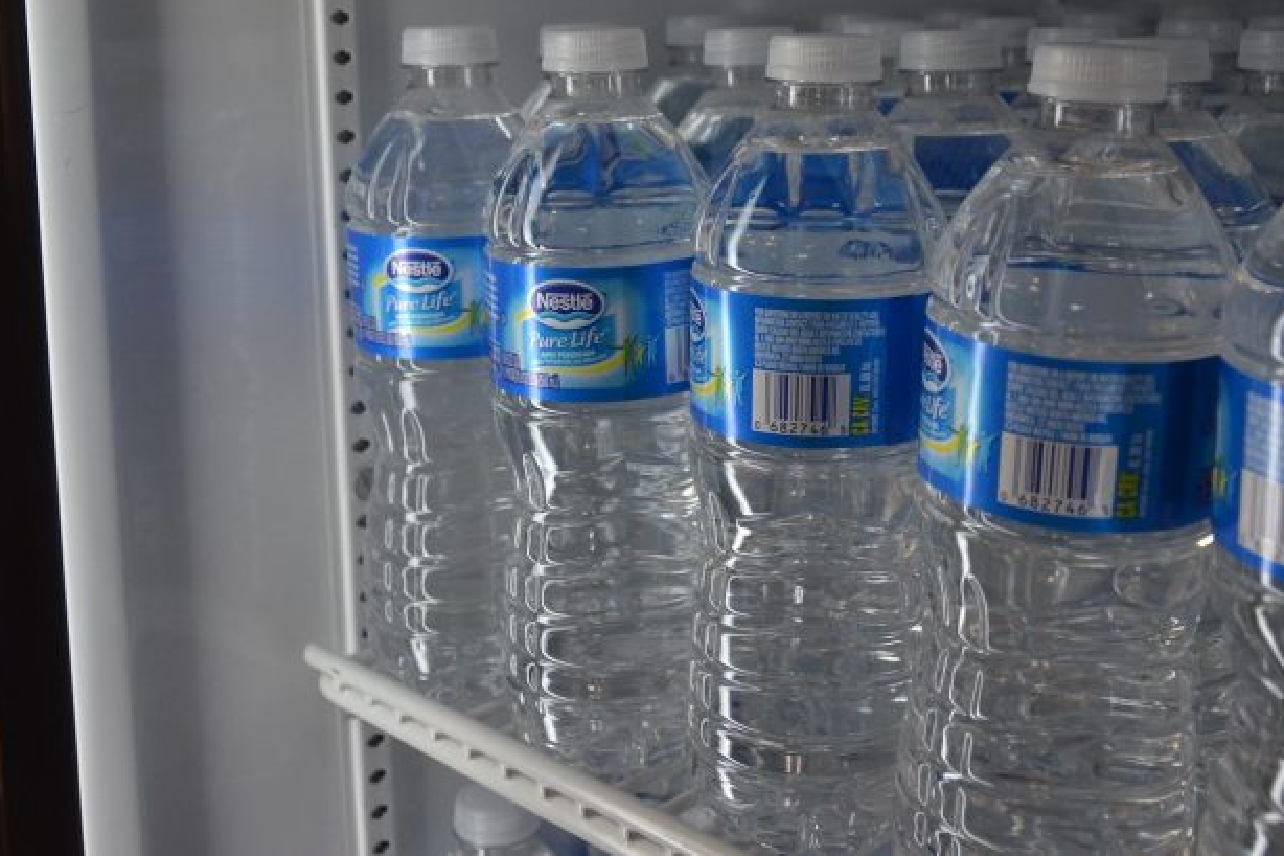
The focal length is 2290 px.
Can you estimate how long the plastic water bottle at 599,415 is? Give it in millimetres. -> 200 mm
